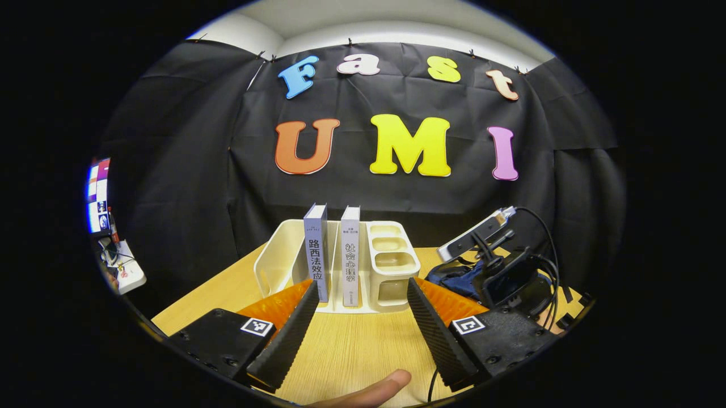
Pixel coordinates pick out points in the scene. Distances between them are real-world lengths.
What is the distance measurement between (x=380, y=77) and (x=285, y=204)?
814 mm

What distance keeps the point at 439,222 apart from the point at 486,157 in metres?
0.396

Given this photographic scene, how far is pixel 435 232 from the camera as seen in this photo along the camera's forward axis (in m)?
0.715

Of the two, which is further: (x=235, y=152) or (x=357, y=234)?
(x=235, y=152)

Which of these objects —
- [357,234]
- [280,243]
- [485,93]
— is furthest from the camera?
[485,93]

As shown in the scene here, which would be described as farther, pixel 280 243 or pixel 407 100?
pixel 407 100

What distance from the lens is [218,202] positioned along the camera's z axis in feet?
2.143

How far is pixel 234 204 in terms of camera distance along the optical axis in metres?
0.710

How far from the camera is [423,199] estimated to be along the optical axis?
2.287 feet

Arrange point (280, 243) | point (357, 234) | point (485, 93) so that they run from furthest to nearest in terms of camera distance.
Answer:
point (485, 93) → point (280, 243) → point (357, 234)

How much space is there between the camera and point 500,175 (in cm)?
60.1

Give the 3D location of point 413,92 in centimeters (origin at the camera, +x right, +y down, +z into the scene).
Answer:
(23.4, -59.1, 64.0)

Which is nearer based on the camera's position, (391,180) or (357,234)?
(357,234)

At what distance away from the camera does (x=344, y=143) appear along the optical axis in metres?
0.700

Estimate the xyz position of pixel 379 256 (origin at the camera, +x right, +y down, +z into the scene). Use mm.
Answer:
(36, 125, 378)

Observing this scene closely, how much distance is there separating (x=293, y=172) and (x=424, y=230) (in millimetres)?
616

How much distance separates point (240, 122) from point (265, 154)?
292 millimetres

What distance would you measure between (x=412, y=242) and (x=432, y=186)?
28.3 cm

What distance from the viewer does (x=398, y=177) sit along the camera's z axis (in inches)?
27.75

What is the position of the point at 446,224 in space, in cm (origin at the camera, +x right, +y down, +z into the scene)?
(35.4, 8.5, 70.1)

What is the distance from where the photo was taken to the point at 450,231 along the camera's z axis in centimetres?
70.8

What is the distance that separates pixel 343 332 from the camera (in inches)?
10.45

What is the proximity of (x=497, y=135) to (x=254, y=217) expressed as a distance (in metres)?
1.220
